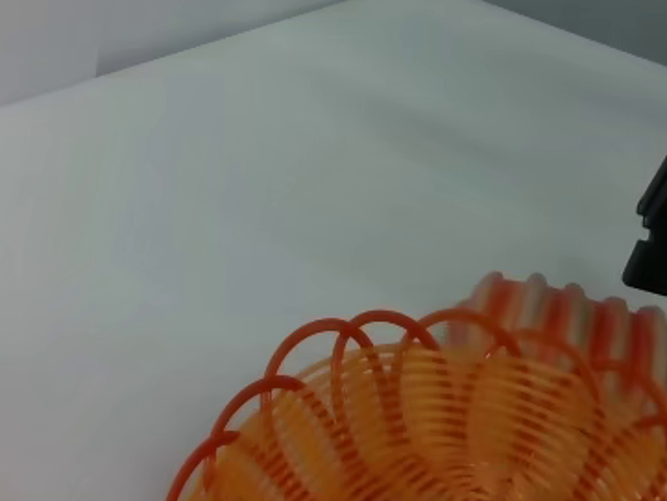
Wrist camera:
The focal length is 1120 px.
Does point [350, 130] appear closer to the camera than the basket at pixel [250, 433] in this picture? Reply YES or NO.
NO
Does point [603, 34] lie farther from the camera than point [174, 337]? Reply YES or NO.
YES
I'd like to know which is nearer the camera: point [630, 429] or point [342, 233]. Reply in plain English.
Looks like point [630, 429].
